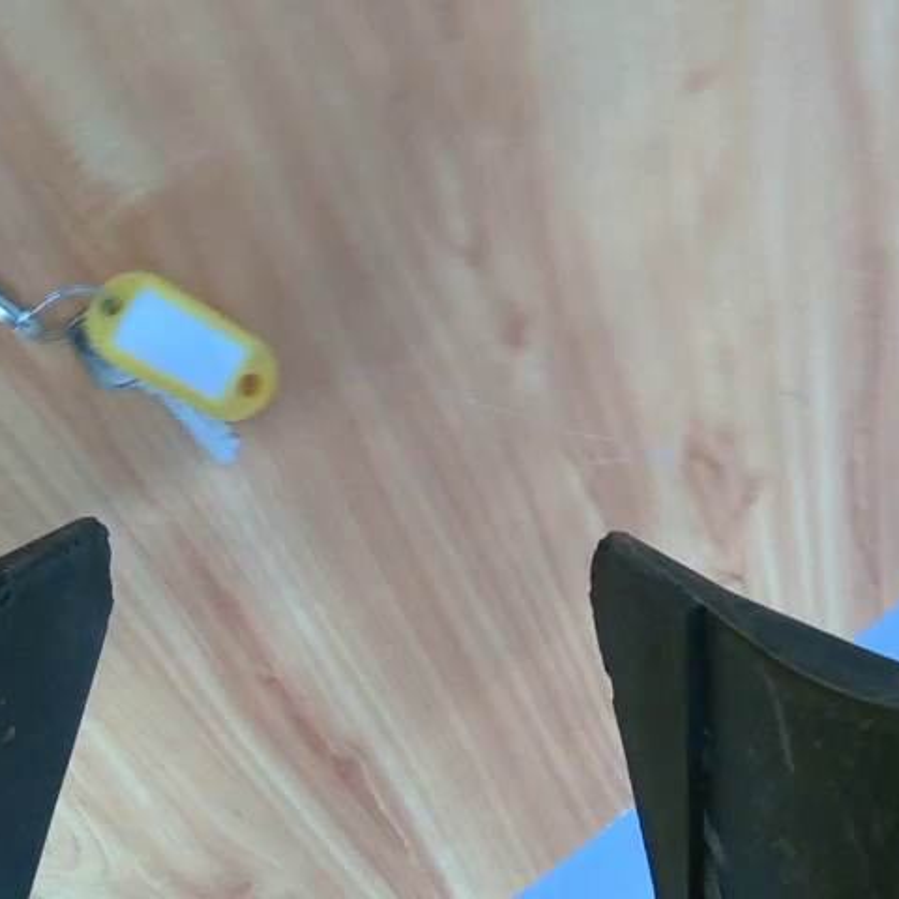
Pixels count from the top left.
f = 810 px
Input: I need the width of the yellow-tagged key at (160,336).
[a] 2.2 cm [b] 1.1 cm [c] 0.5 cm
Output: a
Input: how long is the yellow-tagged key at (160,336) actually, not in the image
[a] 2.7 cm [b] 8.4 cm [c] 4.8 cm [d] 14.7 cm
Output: c
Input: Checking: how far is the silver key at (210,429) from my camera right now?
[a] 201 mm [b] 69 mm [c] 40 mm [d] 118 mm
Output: a
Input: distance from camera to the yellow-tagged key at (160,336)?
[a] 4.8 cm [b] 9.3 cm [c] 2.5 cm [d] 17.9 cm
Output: d
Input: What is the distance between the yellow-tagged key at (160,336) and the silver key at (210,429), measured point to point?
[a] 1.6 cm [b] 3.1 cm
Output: b
